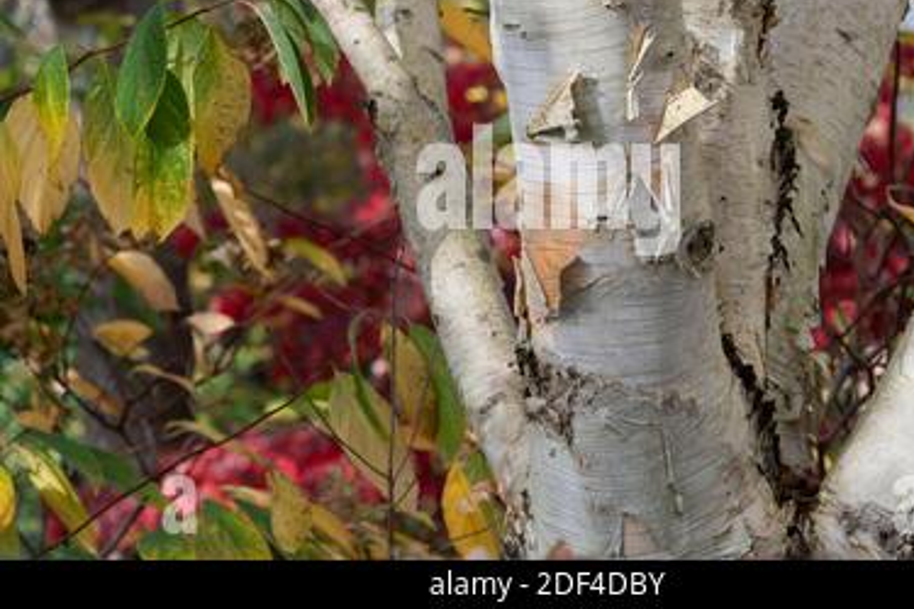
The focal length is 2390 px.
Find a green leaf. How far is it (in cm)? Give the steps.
Location: (108, 154)
Edges: (101, 64), (120, 232)
Apparent span = √((120 - 101)² + (232 - 64)²) = 169 px
Physical span ≈ 8.5 cm
Depth = focal length × physical span / apparent span = 2390 × 8.5 / 169 = 120.2 cm
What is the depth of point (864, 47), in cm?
124.3
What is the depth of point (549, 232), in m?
1.02
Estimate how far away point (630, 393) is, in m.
1.03
